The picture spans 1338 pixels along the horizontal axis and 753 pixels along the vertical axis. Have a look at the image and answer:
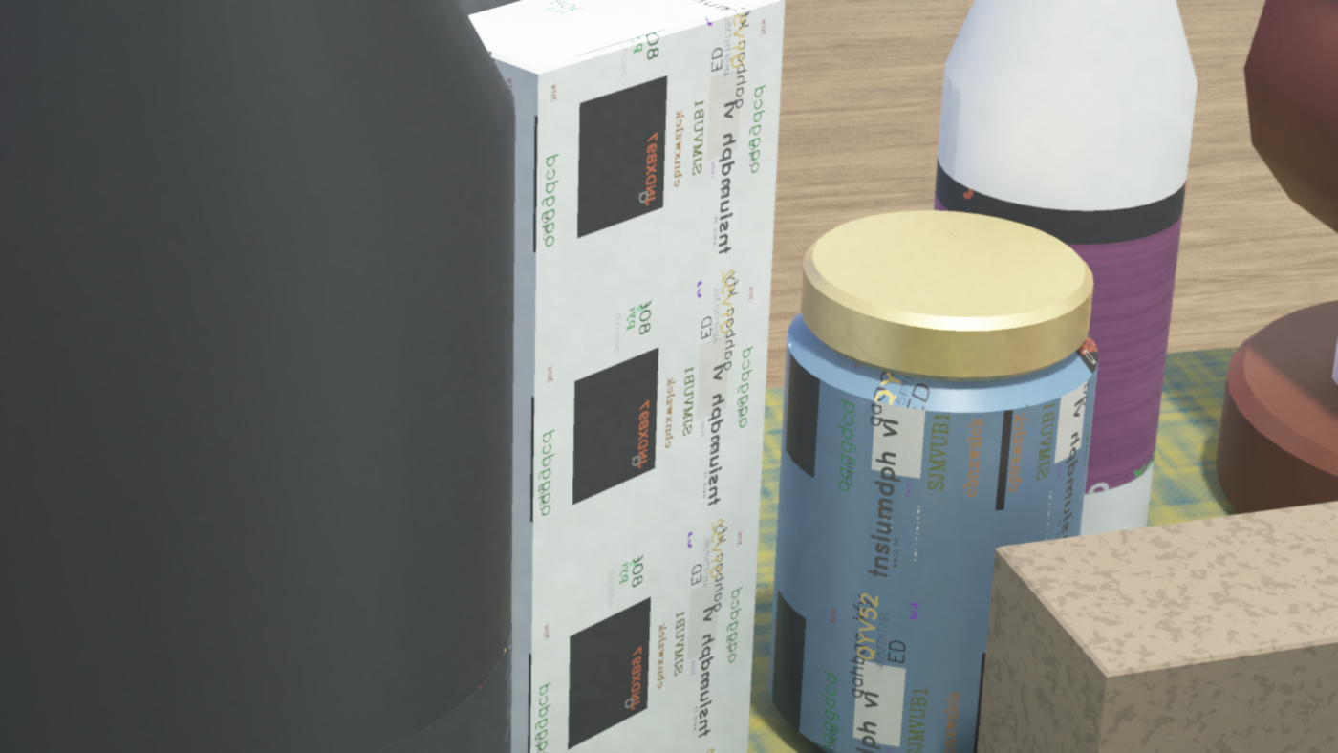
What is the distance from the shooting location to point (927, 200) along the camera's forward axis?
3.19 meters

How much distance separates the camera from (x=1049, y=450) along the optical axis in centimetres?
62.6

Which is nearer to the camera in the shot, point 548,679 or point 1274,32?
point 548,679

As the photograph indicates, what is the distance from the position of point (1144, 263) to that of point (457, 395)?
1.124 ft

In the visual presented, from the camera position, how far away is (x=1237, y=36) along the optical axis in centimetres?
374.6

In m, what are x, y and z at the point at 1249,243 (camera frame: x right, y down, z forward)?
(0.628, -0.144, 3.109)

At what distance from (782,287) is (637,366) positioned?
2.39 metres

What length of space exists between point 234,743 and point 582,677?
0.762ft

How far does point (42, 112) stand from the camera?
34.0 cm

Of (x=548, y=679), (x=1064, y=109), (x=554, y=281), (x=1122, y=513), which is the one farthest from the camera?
(x=1122, y=513)

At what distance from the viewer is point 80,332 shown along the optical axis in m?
0.34

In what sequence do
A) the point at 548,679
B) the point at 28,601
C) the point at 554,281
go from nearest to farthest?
the point at 28,601, the point at 554,281, the point at 548,679

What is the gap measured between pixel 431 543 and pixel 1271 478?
425mm

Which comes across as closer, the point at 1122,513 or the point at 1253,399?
the point at 1122,513

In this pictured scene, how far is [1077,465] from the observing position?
2.094 feet

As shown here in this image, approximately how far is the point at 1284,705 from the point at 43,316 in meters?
0.32

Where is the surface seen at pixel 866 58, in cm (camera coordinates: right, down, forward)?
(24.9, -40.0, 362.2)

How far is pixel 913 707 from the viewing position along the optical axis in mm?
645

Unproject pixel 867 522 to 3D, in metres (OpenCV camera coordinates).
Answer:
(0.043, 0.032, 0.630)

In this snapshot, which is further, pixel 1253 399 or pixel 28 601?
pixel 1253 399

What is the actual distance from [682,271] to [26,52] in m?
0.25

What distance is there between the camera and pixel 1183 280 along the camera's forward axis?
3.01 m

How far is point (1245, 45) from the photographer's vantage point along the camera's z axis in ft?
12.19
